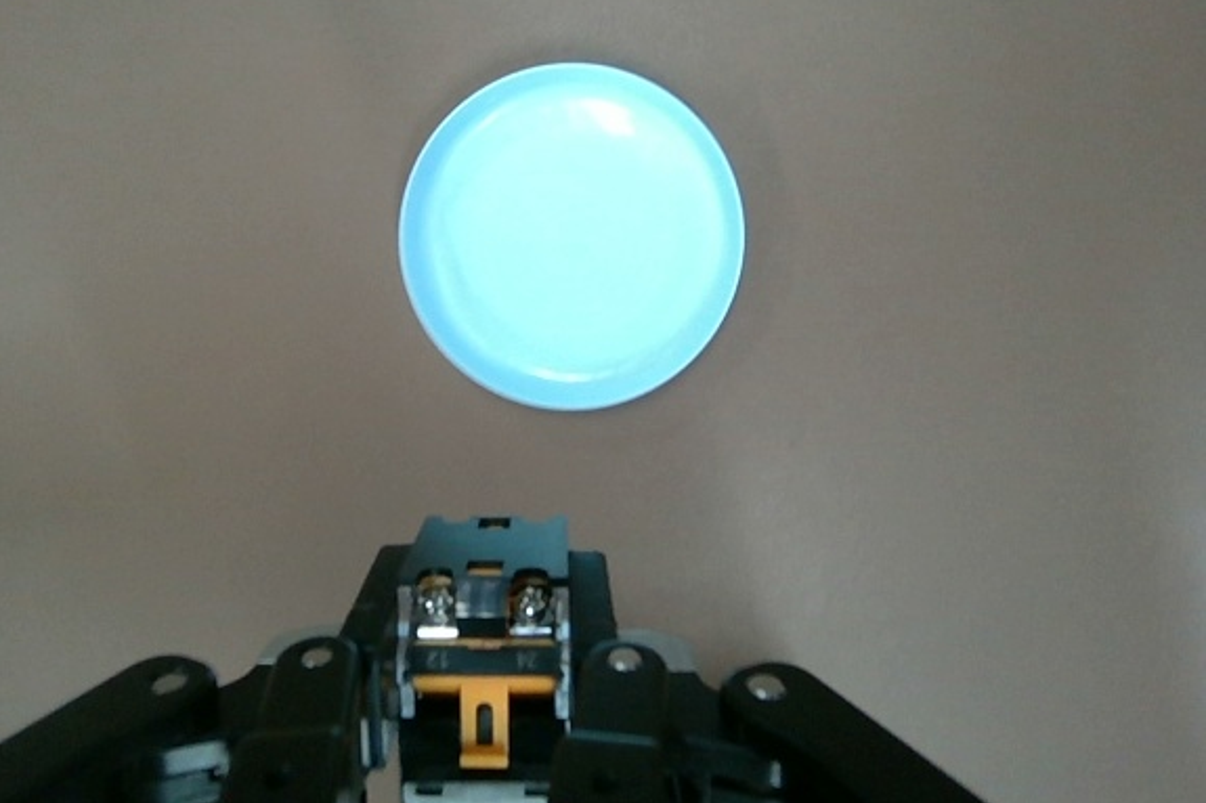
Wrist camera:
Input: To pick up the blue plate, how wide is it across?
Output: 186 mm.
Input: Which sits further from the lens, the switch or the blue plate?
Output: The blue plate.
